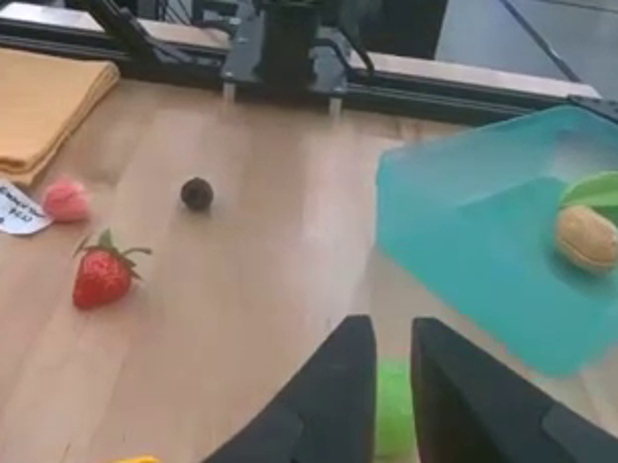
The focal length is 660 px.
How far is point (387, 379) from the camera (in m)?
0.32
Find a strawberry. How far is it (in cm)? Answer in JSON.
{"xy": [103, 276], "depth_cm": 37.8}
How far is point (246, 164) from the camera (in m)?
0.56
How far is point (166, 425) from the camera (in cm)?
32.6
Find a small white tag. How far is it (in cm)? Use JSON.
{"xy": [5, 210], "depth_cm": 44.1}
